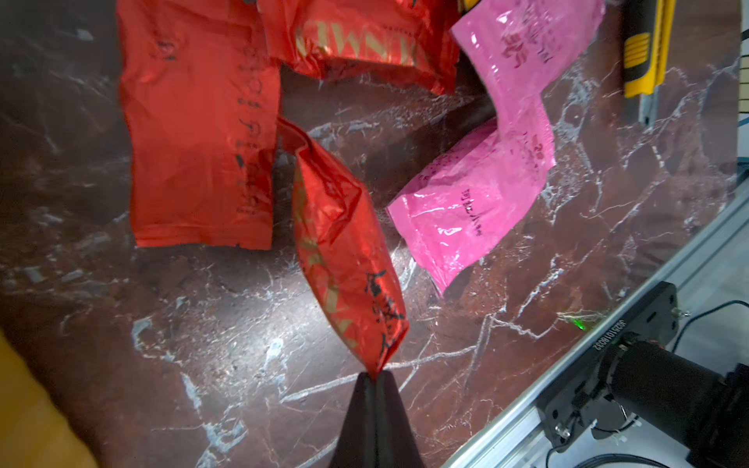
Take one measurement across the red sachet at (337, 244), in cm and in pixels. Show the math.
Actual span ≈ 2.9 cm
Edge pixels: (299, 257), (380, 230)
Span in the image = sqrt((380 - 299)^2 + (257 - 230)^2) = 85 px
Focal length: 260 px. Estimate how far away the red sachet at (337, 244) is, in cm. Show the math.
Depth = focal length * actual span / span in the image = 260 * 2.9 / 85 = 8.9 cm
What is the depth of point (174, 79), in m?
0.096
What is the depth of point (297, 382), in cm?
16.0
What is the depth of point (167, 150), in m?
0.098
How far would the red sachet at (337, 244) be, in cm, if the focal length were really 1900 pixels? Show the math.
Depth = focal length * actual span / span in the image = 1900 * 2.9 / 85 = 64.8 cm
